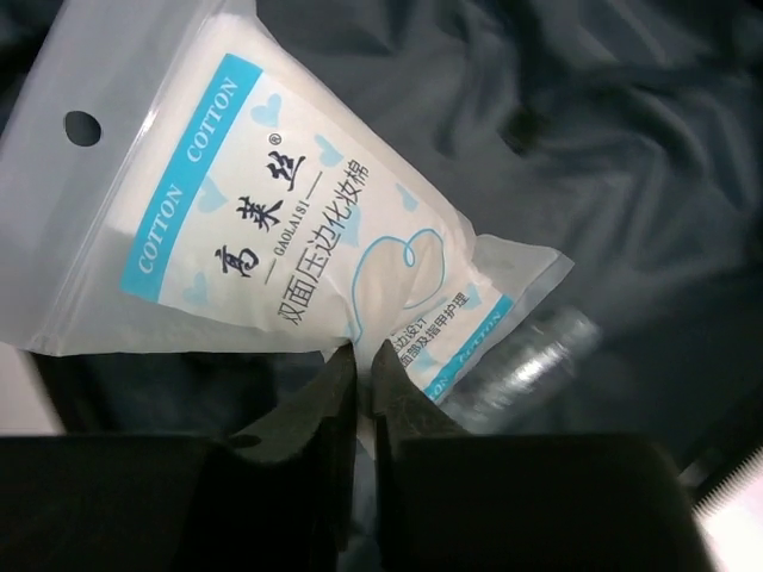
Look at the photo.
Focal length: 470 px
With the gripper as reference, the packet @ (262, 227) sits to the left.
